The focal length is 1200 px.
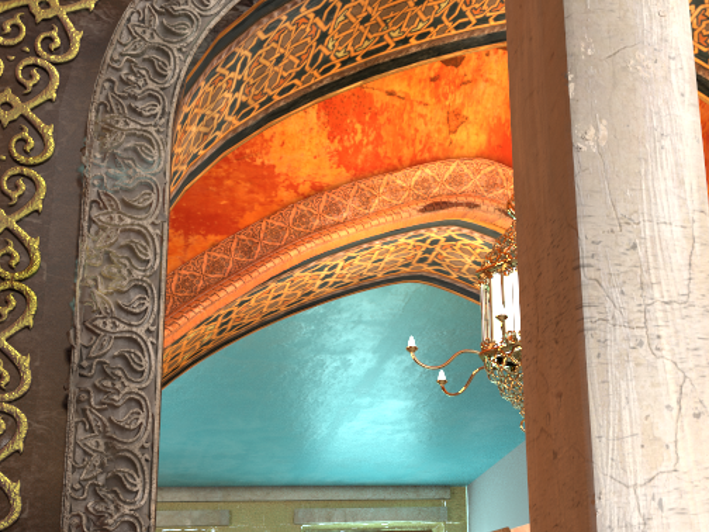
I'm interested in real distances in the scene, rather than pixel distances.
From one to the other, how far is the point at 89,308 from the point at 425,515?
38.6ft

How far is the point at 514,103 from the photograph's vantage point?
6.53 feet

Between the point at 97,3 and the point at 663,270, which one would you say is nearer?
the point at 663,270

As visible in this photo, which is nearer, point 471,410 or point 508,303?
point 508,303

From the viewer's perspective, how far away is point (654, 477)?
154 cm

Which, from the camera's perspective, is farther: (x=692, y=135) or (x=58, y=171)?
(x=58, y=171)

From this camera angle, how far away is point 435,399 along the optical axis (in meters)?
11.7

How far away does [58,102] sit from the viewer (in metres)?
3.95

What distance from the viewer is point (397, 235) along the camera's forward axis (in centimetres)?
782

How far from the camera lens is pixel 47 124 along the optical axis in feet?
12.8

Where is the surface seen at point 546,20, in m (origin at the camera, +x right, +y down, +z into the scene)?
(0.28, -0.38, 1.87)

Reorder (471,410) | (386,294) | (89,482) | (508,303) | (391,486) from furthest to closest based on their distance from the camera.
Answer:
(391,486), (471,410), (386,294), (508,303), (89,482)

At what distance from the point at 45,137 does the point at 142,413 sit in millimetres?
880

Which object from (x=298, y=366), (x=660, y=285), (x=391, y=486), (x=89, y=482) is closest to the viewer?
(x=660, y=285)

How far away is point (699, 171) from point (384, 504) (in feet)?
44.5

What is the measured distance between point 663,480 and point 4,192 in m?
2.65

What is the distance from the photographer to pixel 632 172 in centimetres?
172

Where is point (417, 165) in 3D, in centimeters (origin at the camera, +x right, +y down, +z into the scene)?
(37, -62, 767)

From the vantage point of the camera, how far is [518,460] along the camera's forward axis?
13379 mm

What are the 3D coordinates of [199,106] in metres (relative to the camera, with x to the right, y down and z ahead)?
(-0.50, -0.53, 4.49)

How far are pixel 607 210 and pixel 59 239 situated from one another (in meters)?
2.38

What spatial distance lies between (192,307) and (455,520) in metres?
8.69

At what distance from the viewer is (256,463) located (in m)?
13.7
